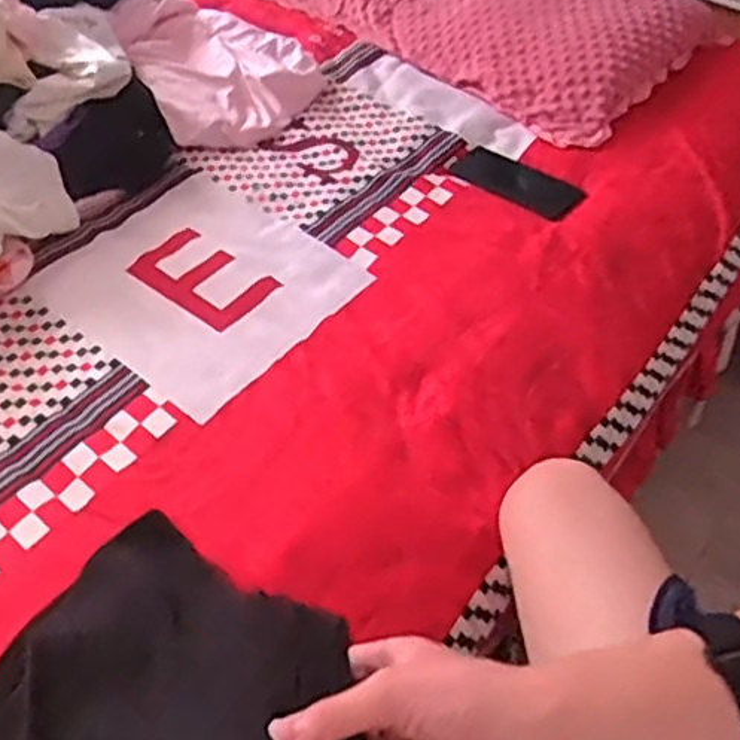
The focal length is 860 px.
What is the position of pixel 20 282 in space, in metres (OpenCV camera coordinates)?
(-0.392, -0.098, 0.935)

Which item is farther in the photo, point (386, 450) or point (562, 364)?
point (562, 364)

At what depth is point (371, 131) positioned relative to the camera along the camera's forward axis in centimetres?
119.9

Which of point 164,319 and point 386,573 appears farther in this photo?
point 164,319

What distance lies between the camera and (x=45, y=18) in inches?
43.13

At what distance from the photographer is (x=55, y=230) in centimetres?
99.7

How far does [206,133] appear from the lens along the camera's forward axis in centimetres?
114.3

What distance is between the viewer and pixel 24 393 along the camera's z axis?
2.750 ft

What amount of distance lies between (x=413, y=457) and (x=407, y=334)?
0.169 metres

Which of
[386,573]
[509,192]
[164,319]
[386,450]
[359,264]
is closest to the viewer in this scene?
[386,573]

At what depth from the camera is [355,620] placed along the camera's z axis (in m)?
0.723

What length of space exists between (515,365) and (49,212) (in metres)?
0.569

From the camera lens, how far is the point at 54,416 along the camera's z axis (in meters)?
0.819

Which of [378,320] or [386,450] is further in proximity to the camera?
[378,320]

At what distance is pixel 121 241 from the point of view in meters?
1.006

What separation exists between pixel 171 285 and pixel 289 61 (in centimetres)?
46.0

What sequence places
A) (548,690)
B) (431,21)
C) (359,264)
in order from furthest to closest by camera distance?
1. (431,21)
2. (359,264)
3. (548,690)

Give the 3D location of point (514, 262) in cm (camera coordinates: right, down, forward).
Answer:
(16.8, -12.6, 102.3)

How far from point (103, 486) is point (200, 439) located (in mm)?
99

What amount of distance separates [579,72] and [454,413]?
1.916ft

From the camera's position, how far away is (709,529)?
1.322 m

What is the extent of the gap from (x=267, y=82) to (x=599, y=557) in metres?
0.825

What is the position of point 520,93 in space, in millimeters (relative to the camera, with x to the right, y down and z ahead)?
(207, -385, 1202)
